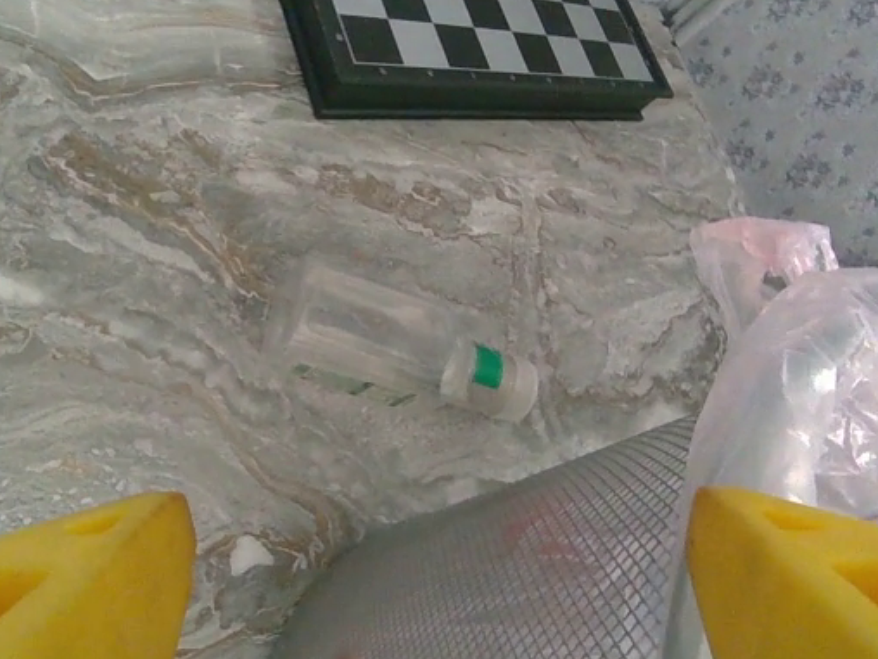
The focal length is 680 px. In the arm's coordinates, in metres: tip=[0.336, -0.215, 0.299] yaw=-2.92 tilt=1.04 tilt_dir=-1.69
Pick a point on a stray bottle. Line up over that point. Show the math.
Stray bottle: pixel (394, 350)
Spot straight below the gripper: (133, 607)
Gap right in the image: about 0.125 m
Gap up in the image: about 0.151 m
Image right, in the arm's axes = (cos(yaw), sin(yaw)) = (cos(-2.92), sin(-2.92)) = (-0.976, -0.220)
Image up, in the arm's axes = (-sin(yaw), cos(yaw)) = (0.220, -0.976)
Move = gap right * image right + gap up * image up = 0.125 * (-0.976, -0.220) + 0.151 * (0.220, -0.976) = (-0.089, -0.175) m
Target = tip + move = (0.336, -0.215) + (-0.089, -0.175) = (0.247, -0.390) m
Length of the move = sqrt((-0.089)^2 + (-0.175)^2) = 0.196 m
Lined up to begin with (within 0.02 m)? 0.196 >= 0.02, so no
